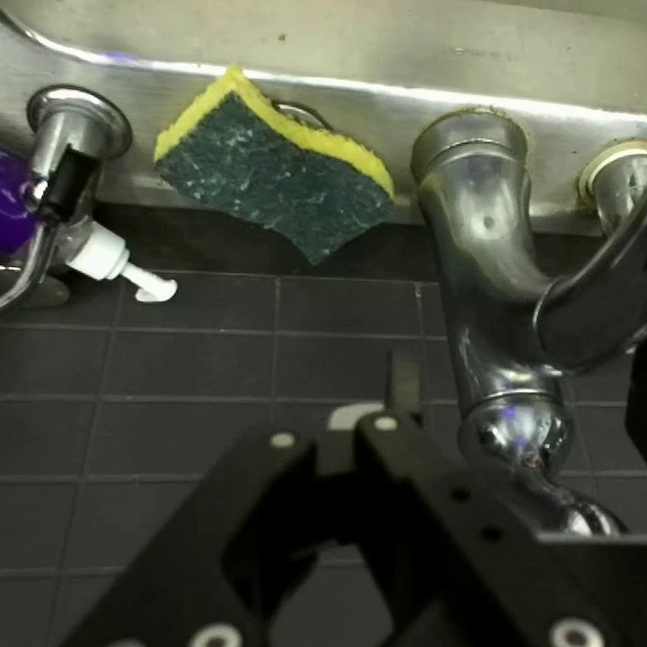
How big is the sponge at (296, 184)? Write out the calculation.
Physical span ≈ 10.8 cm
Edge pixels: (182, 114), (367, 228)
Span in pixels = √((367 - 182)² + (228 - 114)²) = 217 px
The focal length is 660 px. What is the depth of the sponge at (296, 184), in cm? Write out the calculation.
Depth = focal length · physical span / span in pixels = 660 · 10.8 / 217 = 32.8 cm
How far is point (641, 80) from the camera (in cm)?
33.8
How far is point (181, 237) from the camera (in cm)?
40.0
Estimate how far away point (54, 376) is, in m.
0.415
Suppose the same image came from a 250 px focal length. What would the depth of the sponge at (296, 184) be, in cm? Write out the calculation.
Depth = focal length · physical span / span in pixels = 250 · 10.8 / 217 = 12.4 cm
